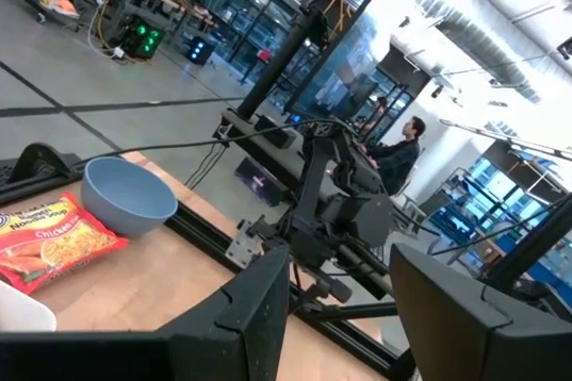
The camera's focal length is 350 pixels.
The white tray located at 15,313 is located thirty-four centimetres from the end effector's fingertips.
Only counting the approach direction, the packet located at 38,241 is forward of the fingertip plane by twenty-seven centimetres.
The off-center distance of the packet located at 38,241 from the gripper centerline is thirty-three centimetres left.
